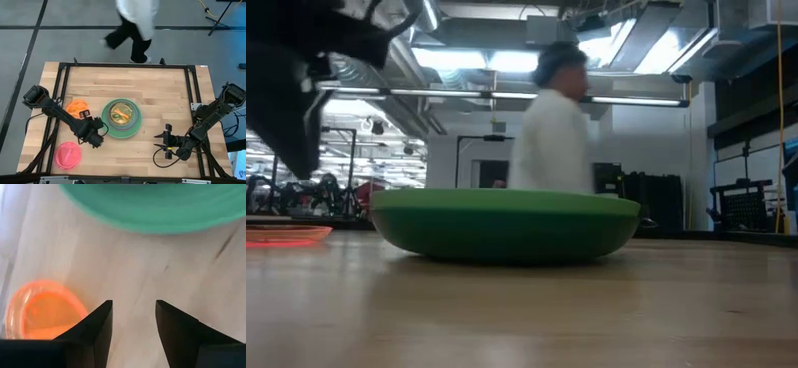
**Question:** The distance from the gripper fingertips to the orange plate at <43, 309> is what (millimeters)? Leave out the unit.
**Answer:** 176

